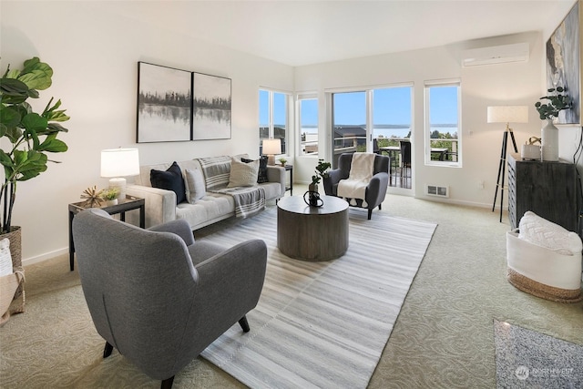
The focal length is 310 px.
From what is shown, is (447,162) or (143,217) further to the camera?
(447,162)

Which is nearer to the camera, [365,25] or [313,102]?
[365,25]

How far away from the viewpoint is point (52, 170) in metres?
3.15

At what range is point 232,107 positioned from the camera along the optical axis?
5.36m

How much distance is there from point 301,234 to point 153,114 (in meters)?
2.59

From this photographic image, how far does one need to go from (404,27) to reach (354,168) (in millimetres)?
2111

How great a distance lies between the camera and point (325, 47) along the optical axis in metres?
5.32

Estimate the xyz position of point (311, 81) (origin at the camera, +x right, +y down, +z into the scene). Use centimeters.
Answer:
(45, -247, 676)

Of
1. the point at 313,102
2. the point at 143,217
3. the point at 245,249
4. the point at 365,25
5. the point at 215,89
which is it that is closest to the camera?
the point at 245,249

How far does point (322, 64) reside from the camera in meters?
6.56

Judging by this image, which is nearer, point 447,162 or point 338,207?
point 338,207

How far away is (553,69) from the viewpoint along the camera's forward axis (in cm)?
363

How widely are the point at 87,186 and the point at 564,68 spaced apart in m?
5.18

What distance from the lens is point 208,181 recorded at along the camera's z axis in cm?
438

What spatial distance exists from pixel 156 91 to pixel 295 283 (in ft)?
10.3

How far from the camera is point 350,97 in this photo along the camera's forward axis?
6.59m

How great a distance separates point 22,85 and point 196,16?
86.3 inches

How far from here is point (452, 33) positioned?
4.55 m

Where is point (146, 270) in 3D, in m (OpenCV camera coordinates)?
(-0.58, 0.30, 1.23)

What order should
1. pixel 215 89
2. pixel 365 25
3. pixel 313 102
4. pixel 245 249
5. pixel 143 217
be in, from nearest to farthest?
pixel 245 249
pixel 143 217
pixel 365 25
pixel 215 89
pixel 313 102

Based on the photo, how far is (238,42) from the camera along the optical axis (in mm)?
4848

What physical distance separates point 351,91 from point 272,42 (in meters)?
2.18

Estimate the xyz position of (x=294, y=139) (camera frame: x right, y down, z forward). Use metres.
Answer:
(0.08, -1.29, 7.30)
